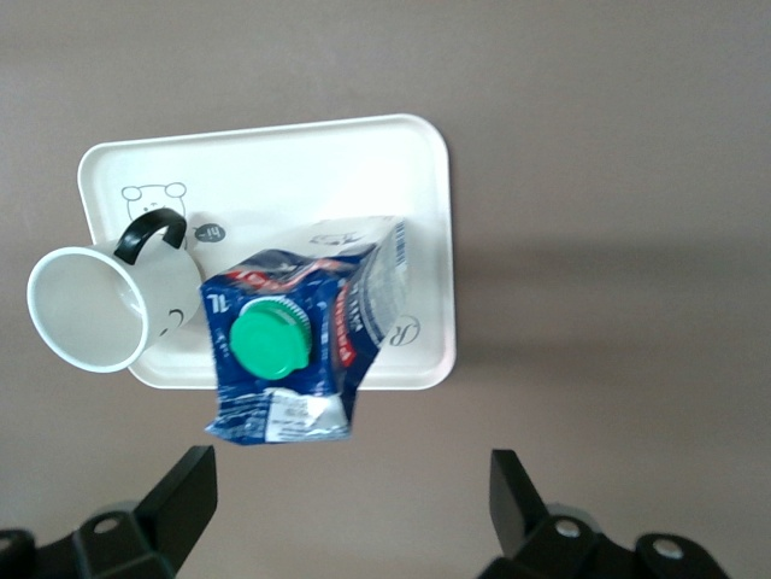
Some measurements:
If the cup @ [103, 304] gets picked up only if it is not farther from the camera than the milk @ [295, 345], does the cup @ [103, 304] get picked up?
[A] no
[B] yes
A
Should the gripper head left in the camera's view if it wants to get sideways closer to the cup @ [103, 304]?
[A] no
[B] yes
B
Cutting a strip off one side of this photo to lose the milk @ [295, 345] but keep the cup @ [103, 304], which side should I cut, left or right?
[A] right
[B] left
A
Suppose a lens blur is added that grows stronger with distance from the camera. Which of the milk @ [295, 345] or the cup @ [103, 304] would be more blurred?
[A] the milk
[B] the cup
B
